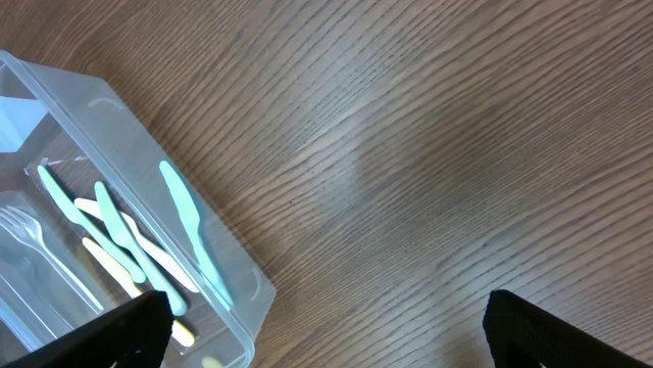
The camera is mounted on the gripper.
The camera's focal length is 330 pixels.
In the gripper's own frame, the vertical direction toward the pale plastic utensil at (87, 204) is down.
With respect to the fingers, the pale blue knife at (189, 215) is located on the left.
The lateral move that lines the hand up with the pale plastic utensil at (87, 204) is 26.9 centimetres left.
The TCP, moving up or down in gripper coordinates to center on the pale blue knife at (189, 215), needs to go 10.1 centimetres down.
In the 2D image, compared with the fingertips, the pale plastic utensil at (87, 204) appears higher.
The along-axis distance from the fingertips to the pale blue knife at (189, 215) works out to 22.4 centimetres.
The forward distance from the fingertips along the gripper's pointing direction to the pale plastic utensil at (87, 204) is 25.3 centimetres.
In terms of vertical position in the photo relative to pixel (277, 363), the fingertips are further up.
